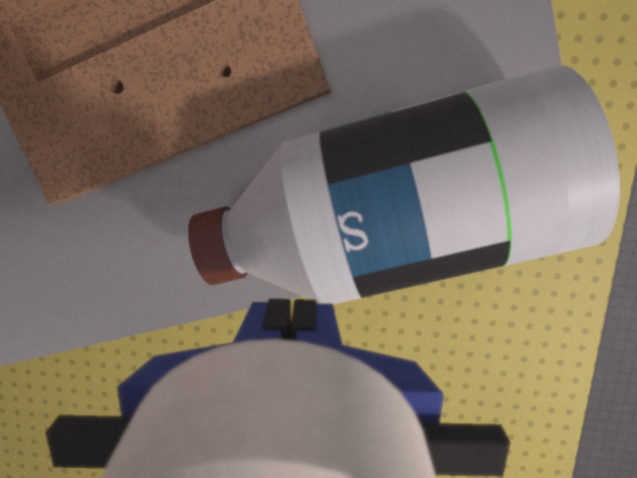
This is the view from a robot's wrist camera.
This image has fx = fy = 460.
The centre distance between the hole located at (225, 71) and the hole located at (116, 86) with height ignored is 0.049m.
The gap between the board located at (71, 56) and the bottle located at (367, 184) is 0.020m.
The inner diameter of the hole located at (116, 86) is 0.006m.
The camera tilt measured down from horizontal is 77 degrees.
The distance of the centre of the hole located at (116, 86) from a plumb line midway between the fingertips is 0.117m.
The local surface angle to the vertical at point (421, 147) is 55 degrees.
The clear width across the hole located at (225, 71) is 0.005m.
